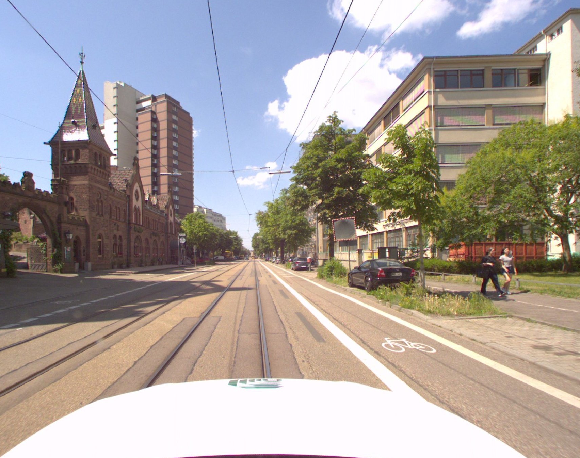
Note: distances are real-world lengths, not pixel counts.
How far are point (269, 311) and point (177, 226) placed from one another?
57779 millimetres

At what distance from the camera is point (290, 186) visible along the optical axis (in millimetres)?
24235

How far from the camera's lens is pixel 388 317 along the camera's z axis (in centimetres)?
843

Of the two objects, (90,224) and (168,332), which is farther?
(90,224)

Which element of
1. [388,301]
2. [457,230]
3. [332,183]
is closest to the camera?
[388,301]

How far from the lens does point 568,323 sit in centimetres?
742

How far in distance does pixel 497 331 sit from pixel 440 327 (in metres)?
1.02

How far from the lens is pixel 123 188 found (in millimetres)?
37138

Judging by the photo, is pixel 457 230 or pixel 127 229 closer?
pixel 457 230

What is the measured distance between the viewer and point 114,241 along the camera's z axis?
33.4 m

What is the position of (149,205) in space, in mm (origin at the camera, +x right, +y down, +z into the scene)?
(-20391, -3426, 45787)

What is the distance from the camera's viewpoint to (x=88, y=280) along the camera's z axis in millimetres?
19611

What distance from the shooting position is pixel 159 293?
1330 cm

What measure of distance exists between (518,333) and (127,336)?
7633mm

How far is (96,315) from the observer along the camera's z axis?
318 inches

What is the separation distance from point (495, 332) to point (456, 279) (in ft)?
37.2

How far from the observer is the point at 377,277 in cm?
1275

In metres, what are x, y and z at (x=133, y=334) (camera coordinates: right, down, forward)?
(-3.11, 2.05, 6.07)

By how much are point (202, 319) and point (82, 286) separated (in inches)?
500

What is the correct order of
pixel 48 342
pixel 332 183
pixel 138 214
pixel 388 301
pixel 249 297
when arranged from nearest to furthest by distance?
pixel 48 342, pixel 388 301, pixel 249 297, pixel 332 183, pixel 138 214

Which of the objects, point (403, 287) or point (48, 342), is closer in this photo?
point (48, 342)

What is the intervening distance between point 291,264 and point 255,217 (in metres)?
19.6

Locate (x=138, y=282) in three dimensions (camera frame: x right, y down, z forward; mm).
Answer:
(-9456, 3245, 19183)
